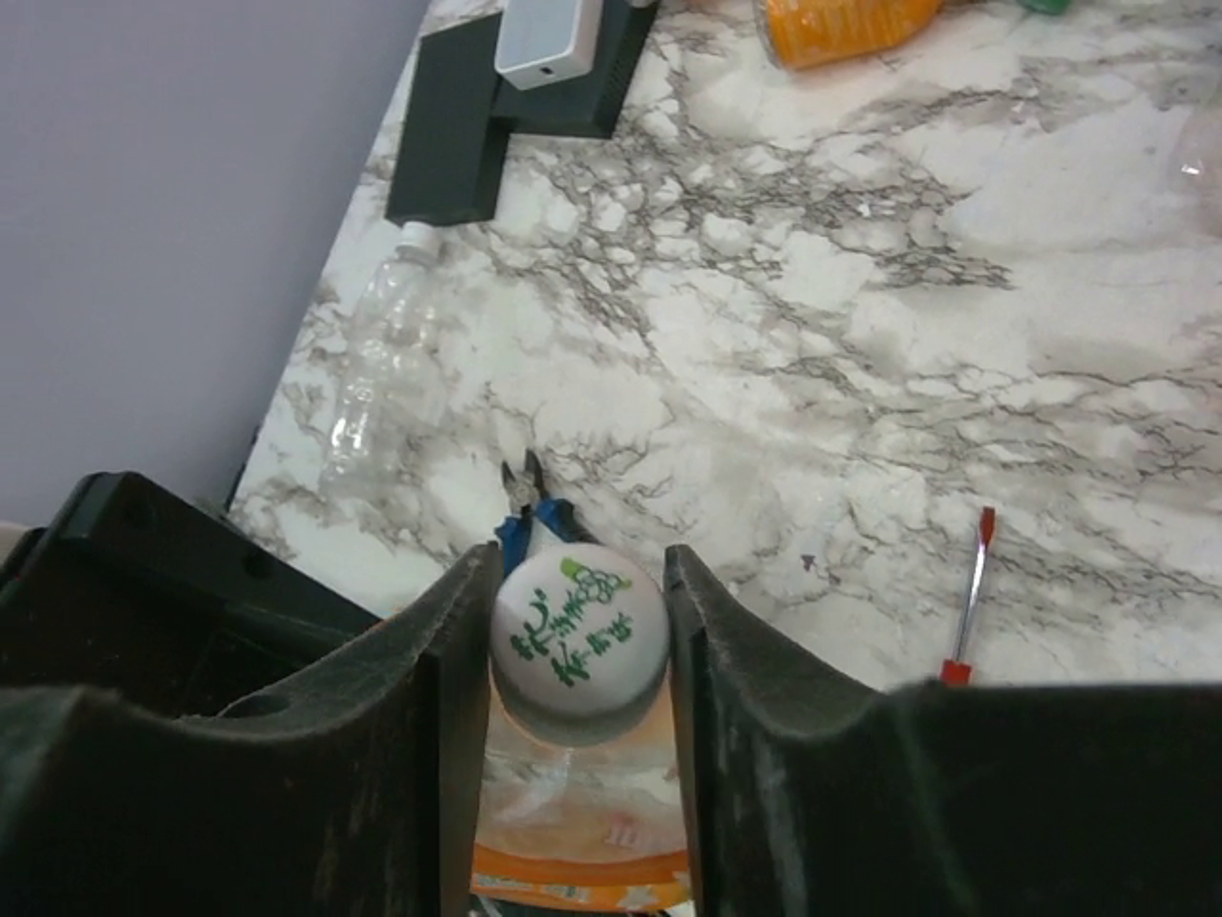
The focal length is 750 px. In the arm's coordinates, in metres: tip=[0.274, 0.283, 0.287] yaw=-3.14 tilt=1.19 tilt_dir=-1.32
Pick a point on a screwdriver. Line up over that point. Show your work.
Screwdriver: at (951, 667)
Where the gripper would land: (898, 612)
Gap right in the picture ≈ 0.025 m
Gap up in the picture ≈ -0.026 m
Picture right, in the arm's axes = (cos(yaw), sin(yaw)) = (cos(-3.14), sin(-3.14)) = (-1.000, -0.002)
Picture up, in the arm's axes = (-sin(yaw), cos(yaw)) = (0.002, -1.000)
Move = gap right × picture right + gap up × picture up = 0.025 × (-1.000, -0.002) + (-0.026) × (0.002, -1.000) = (-0.025, 0.026) m
Target = tip + move = (0.274, 0.283) + (-0.025, 0.026) = (0.249, 0.309) m
Length of the move = √((-0.025)² + 0.026²) = 0.036 m
Lined up to begin with (within 0.02 m)? 0.036 ≥ 0.02, so no
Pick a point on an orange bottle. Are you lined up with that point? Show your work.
Orange bottle: at (808, 33)
Where the gripper would land: (898, 612)
Gap right in the picture ≈ -0.004 m
Gap up in the picture ≈ 0.308 m
Picture right, in the arm's axes = (cos(yaw), sin(yaw)) = (cos(-3.14), sin(-3.14)) = (-1.000, -0.002)
Picture up, in the arm's axes = (-sin(yaw), cos(yaw)) = (0.002, -1.000)
Move = gap right × picture right + gap up × picture up = -0.004 × (-1.000, -0.002) + 0.308 × (0.002, -1.000) = (0.005, -0.308) m
Target = tip + move = (0.274, 0.283) + (0.005, -0.308) = (0.279, -0.025) m
Length of the move = √(0.005² + (-0.308)²) = 0.308 m
Lined up (within 0.02 m)? 0.308 ≥ 0.02, so no
